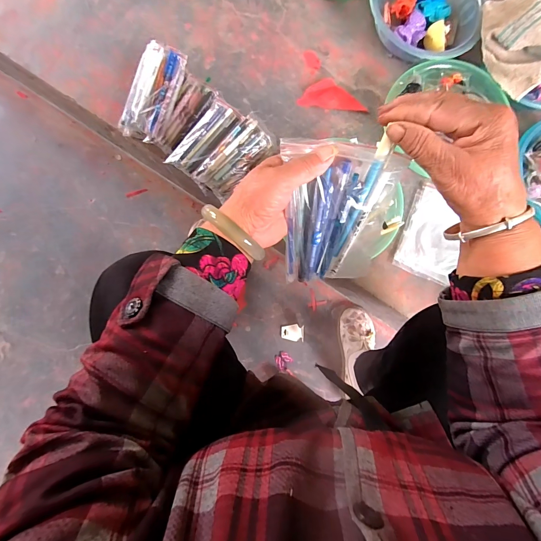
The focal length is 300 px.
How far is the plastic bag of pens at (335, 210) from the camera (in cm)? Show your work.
Edges: (342, 139), (342, 278)
Real size: about 14.5 cm
Size in pixels = 278 - 139 = 139 px
Distance from the camera = focal length * real size / size in pixels = 300 * 14.5 / 139 = 31.3 cm
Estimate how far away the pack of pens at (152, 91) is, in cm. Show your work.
Edges: (169, 47), (137, 138)
Real size: about 18.7 cm
Size in pixels = sqrt((169 - 137)^2 + (138 - 47)^2) = 96 px
Distance from the camera = focal length * real size / size in pixels = 300 * 18.7 / 96 = 58.4 cm
